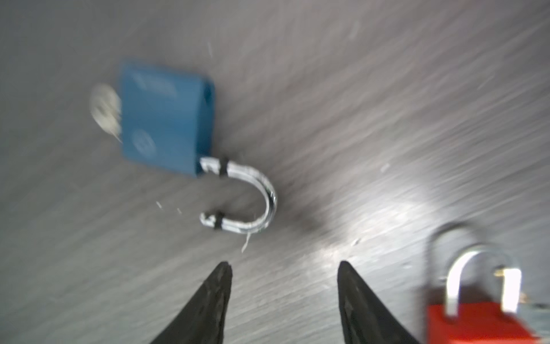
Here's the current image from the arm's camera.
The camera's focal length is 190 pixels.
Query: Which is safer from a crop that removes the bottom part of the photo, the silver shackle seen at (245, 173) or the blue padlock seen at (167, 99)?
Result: The blue padlock.
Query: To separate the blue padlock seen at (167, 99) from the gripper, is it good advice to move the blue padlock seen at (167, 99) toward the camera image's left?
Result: Yes.
